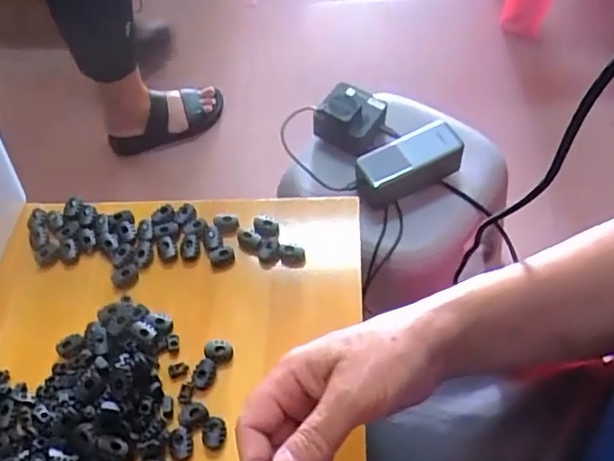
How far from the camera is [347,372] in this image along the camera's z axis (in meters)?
0.331

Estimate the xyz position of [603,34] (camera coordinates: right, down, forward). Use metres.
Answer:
(0.832, -0.552, 1.721)

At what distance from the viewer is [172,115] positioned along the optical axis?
3.738 ft

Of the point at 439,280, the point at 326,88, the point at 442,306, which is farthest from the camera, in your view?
the point at 326,88

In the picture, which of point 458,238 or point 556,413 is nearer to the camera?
point 556,413

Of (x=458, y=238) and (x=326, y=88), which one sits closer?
(x=458, y=238)

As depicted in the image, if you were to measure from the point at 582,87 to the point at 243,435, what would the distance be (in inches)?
65.41

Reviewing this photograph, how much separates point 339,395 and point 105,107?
39.48 inches

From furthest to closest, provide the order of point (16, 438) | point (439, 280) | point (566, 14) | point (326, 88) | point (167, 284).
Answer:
point (326, 88)
point (566, 14)
point (439, 280)
point (167, 284)
point (16, 438)

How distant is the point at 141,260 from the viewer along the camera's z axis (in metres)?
0.504

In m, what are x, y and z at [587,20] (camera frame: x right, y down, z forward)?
(0.766, -0.575, 1.676)

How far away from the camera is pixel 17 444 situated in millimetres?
427

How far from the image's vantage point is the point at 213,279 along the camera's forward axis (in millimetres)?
499

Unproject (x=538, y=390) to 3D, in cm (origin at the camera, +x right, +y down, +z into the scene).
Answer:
(17.5, 12.1, 46.3)

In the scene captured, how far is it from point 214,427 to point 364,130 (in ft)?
1.588

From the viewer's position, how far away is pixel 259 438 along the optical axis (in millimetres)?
344

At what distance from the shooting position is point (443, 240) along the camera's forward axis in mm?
751

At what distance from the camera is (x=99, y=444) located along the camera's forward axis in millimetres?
401

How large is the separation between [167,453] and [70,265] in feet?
0.632

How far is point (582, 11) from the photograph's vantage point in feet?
5.430

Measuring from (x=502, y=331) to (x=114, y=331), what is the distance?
0.284 m

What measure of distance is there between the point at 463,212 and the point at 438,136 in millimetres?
102

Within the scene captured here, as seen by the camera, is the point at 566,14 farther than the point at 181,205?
Yes
